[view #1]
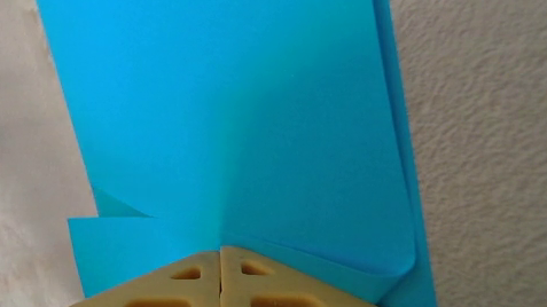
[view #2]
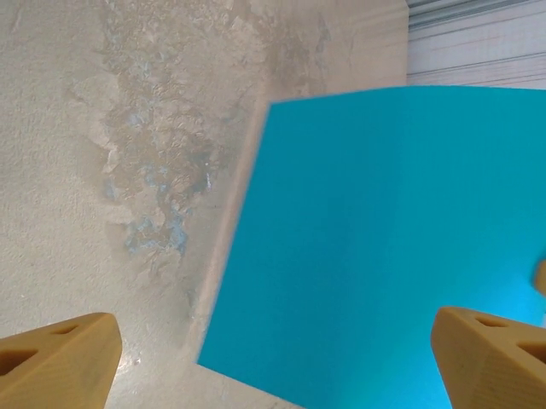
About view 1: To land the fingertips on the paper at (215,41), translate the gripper 0.2 cm to the left, 4.7 cm up and 0.8 cm forward.
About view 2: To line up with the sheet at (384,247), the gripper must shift right.
